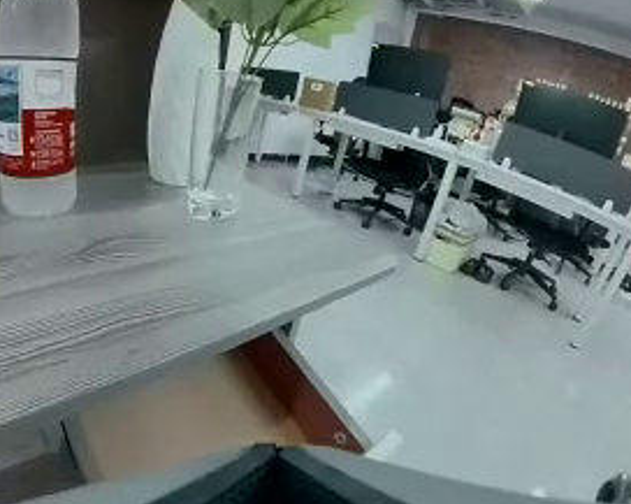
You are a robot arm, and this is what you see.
Measured from the camera, the closer of the drawer located at (196, 412) and the spot at (135, 249) is the spot at (135, 249).
Depth comparison of the spot at (258, 437) and the spot at (52, 154): the farther is the spot at (258, 437).
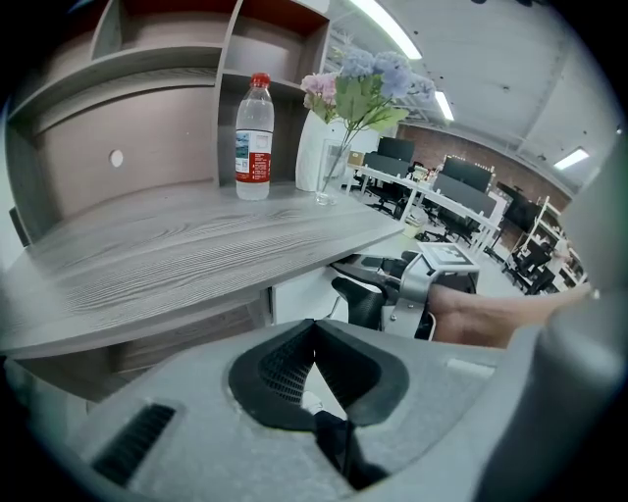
Measured from the camera, the closer of the spot at (382, 348) and the spot at (358, 153) is the spot at (382, 348).
Depth comparison of the spot at (246, 171) and the spot at (349, 346): the farther is the spot at (246, 171).
